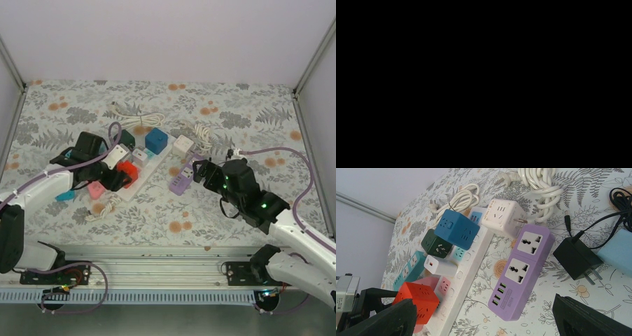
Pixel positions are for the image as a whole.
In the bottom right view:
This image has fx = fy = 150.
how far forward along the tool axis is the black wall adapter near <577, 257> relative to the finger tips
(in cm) 10.1 cm.
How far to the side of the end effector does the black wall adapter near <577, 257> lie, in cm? Right 11.4 cm.
